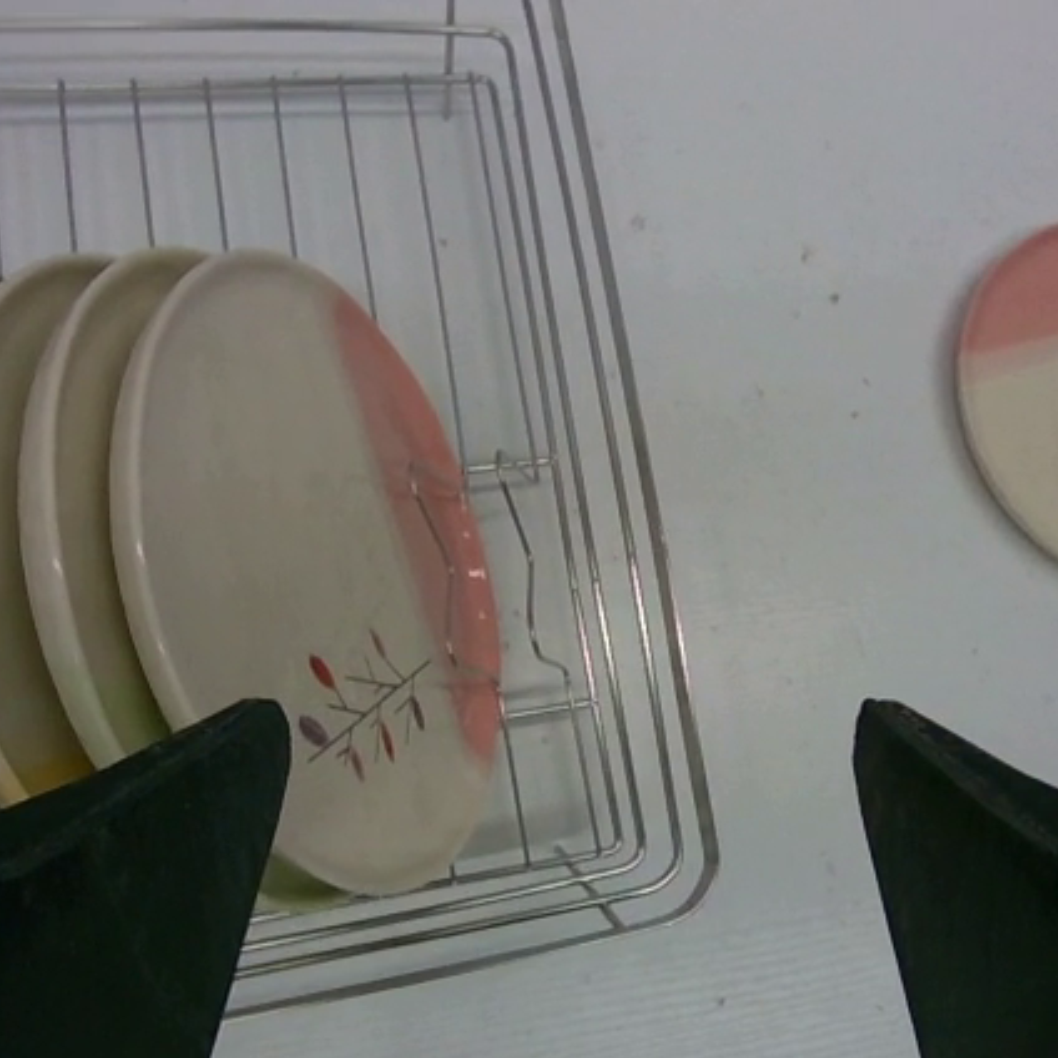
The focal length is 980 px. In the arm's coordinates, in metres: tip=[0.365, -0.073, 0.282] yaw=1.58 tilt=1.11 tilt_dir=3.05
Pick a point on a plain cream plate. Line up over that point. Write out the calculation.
Plain cream plate: at (63, 472)
Where the gripper would land: (469, 783)
Offset right in the picture ≈ -0.104 m
Offset up in the picture ≈ 0.064 m
Picture right, in the arm's axes = (cos(yaw), sin(yaw)) = (cos(1.58), sin(1.58)) = (-0.009, 1.000)
Picture up, in the arm's axes = (-sin(yaw), cos(yaw)) = (-1.000, -0.009)
Move = offset right * picture right + offset up * picture up = -0.104 * (-0.009, 1.000) + 0.064 * (-1.000, -0.009) = (-0.063, -0.105) m
Goal = tip + move = (0.365, -0.073) + (-0.063, -0.105) = (0.302, -0.178) m
Length of the move = sqrt((-0.063)^2 + (-0.105)^2) = 0.122 m
Lined up to begin with (within 0.02 m)? 0.122 >= 0.02, so no
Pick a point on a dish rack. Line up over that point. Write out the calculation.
Dish rack: at (412, 155)
Where the gripper would land: (469, 783)
Offset right in the picture ≈ -0.032 m
Offset up in the picture ≈ 0.295 m
Picture right, in the arm's axes = (cos(yaw), sin(yaw)) = (cos(1.58), sin(1.58)) = (-0.009, 1.000)
Picture up, in the arm's axes = (-sin(yaw), cos(yaw)) = (-1.000, -0.009)
Move = offset right * picture right + offset up * picture up = -0.032 * (-0.009, 1.000) + 0.295 * (-1.000, -0.009) = (-0.295, -0.035) m
Goal = tip + move = (0.365, -0.073) + (-0.295, -0.035) = (0.070, -0.108) m
Length of the move = sqrt((-0.295)^2 + (-0.035)^2) = 0.297 m
Lined up to begin with (within 0.02 m)? 0.297 >= 0.02, so no
